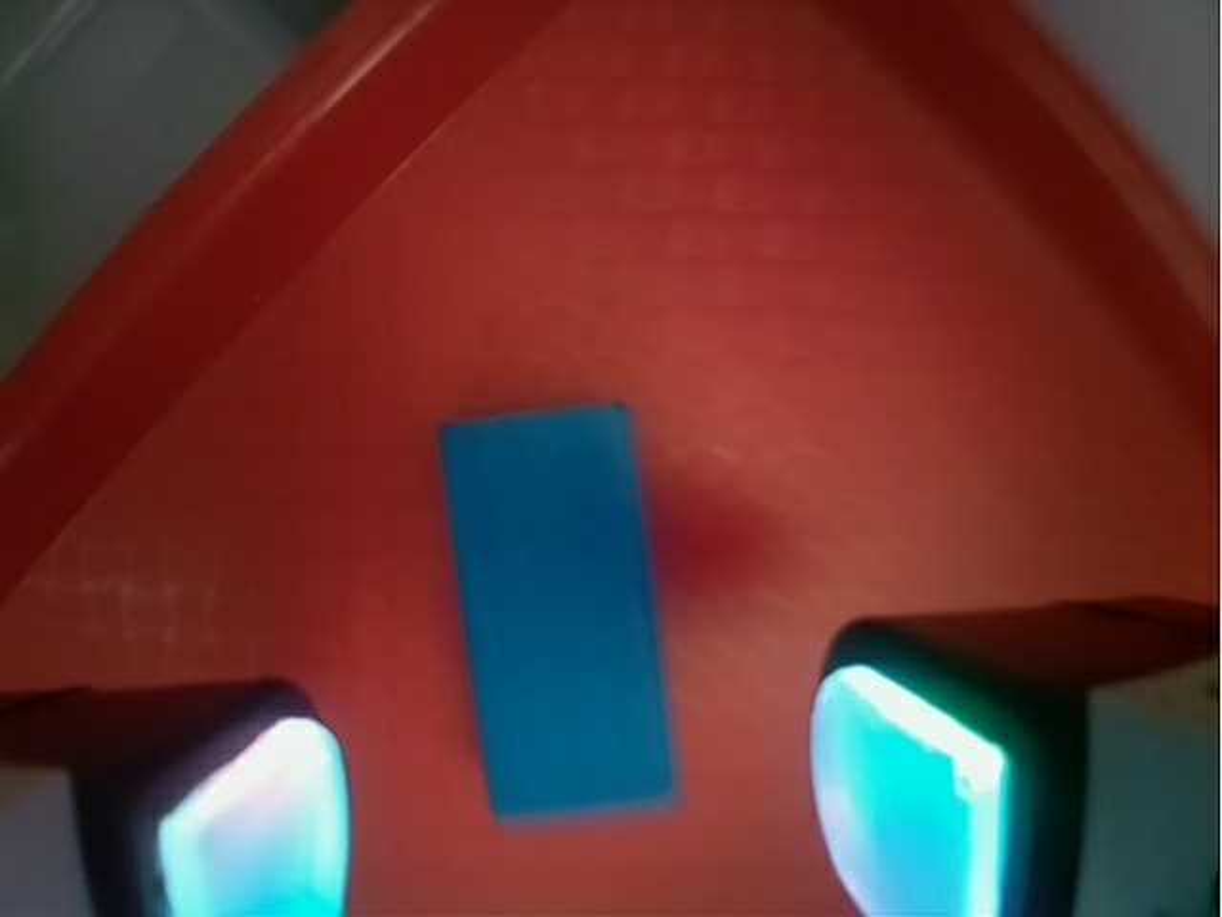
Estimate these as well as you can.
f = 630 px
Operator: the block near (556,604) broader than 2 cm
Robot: yes
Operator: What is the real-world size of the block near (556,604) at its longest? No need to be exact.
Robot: 7 cm
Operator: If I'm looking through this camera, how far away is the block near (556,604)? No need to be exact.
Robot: 11 cm
